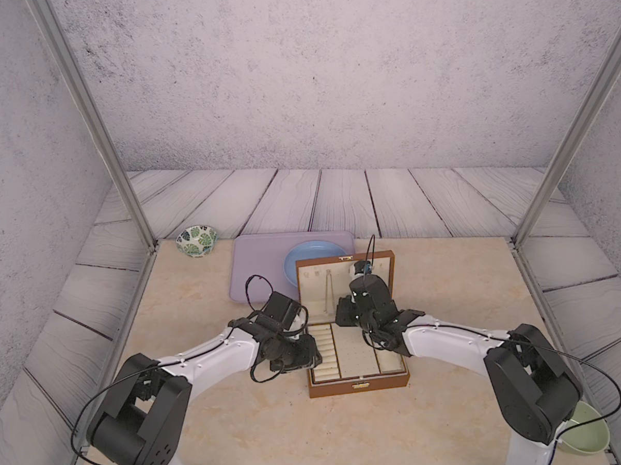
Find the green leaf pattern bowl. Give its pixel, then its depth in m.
(198, 240), 1.219 m
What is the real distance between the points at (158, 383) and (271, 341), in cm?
22.0
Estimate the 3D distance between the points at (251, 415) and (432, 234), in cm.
78.5
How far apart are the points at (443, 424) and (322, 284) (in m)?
0.412
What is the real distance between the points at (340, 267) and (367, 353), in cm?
21.1
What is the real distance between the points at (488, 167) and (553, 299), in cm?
41.9
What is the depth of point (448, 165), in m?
1.067
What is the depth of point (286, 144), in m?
1.023
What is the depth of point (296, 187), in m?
1.125
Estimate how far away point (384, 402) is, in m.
0.900
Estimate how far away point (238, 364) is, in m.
0.637
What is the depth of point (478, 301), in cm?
108.8
